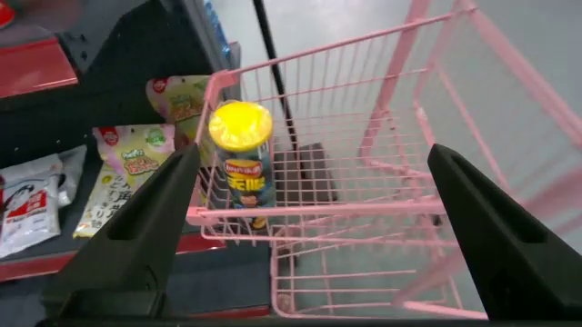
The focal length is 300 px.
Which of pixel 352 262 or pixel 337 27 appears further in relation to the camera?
pixel 337 27

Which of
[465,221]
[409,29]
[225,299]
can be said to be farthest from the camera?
[225,299]

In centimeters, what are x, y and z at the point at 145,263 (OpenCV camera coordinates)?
(-3.8, 2.6, 7.9)

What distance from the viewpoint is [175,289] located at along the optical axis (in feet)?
3.050

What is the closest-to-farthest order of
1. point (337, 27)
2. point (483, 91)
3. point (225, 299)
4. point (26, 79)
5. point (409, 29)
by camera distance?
point (26, 79), point (409, 29), point (225, 299), point (483, 91), point (337, 27)

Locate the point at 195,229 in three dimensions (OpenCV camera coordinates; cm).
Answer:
(-18.5, 12.9, 59.9)

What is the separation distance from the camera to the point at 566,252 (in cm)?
7.3

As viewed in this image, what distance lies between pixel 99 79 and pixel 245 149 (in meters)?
0.514

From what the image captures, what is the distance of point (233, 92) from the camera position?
590 millimetres

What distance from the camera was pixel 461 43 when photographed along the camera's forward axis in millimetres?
1610

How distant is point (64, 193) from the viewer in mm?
685

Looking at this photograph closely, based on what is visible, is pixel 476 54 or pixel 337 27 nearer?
pixel 476 54

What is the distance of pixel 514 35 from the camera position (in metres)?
1.619

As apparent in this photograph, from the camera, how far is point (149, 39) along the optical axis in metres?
0.577

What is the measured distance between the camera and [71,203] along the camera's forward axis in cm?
69.8

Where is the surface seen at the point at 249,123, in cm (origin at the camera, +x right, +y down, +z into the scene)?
(-4.1, -4.4, 31.9)

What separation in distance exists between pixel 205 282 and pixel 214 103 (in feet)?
2.065

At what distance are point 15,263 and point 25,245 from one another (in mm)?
42

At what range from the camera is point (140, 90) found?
2.171 feet

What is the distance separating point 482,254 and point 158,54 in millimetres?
653

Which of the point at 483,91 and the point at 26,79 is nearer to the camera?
the point at 26,79

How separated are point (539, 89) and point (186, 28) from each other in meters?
0.560

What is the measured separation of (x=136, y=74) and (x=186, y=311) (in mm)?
677
